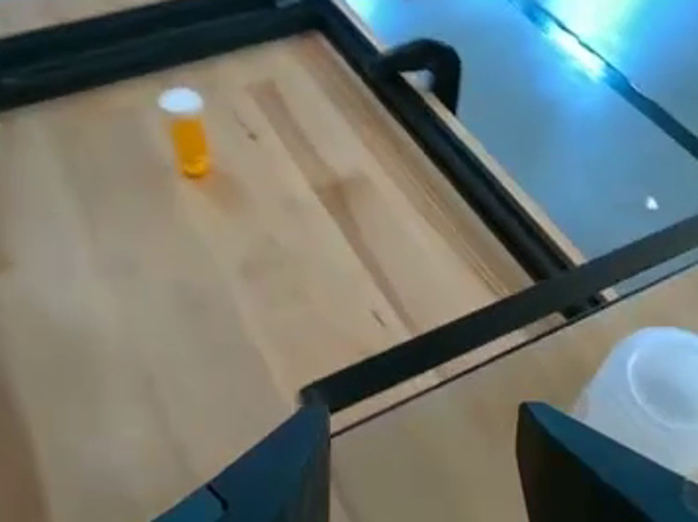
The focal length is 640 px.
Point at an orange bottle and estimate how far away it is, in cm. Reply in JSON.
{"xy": [180, 104], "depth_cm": 42.3}
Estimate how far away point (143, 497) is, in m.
0.329
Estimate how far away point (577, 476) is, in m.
0.082
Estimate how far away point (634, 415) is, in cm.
14.0
